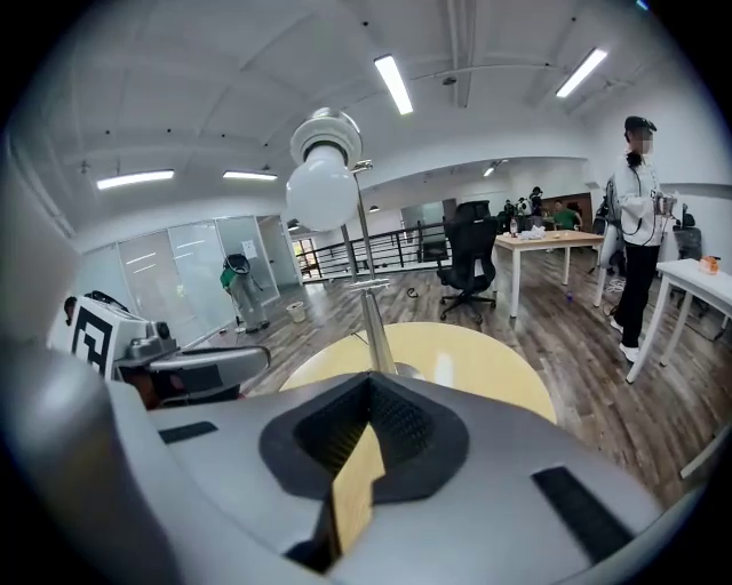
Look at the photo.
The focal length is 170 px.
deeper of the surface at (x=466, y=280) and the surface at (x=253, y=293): surface at (x=253, y=293)
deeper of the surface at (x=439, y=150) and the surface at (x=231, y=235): surface at (x=231, y=235)
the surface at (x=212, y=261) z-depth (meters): 3.10
